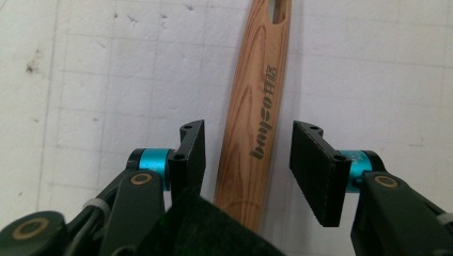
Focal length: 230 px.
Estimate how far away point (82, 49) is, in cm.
11.8
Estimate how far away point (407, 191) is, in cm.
6.1
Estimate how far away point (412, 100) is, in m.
0.112
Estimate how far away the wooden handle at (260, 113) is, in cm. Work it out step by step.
Actual size ~ 2.3 cm
Edges: (228, 108), (278, 116)
Size in pixels = sqrt((278 - 228)**2 + (116 - 108)**2) = 51 px
Depth = focal length * actual size / size in pixels = 230 * 2.3 / 51 = 10.4 cm
